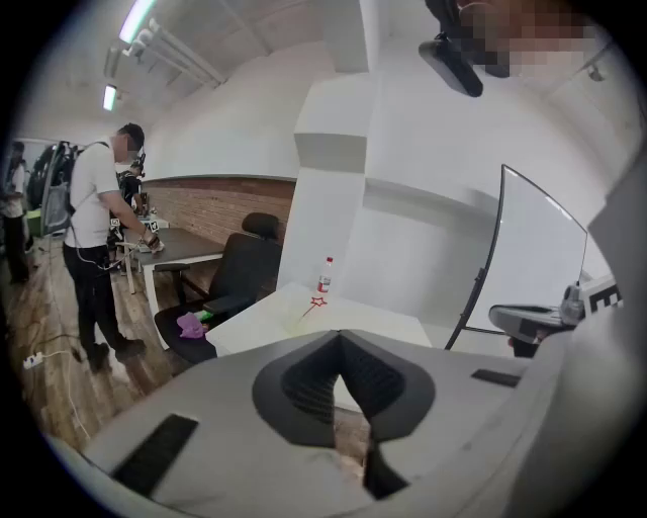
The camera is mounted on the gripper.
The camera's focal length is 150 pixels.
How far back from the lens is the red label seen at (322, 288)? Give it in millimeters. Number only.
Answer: 773
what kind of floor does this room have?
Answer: it has a brown wood-look plank floor.
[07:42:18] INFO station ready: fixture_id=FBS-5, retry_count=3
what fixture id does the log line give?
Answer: FBS-5
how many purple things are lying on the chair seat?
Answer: there's one purple thing on the seat.
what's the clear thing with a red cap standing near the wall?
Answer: it's a plastic bottle with a red label.
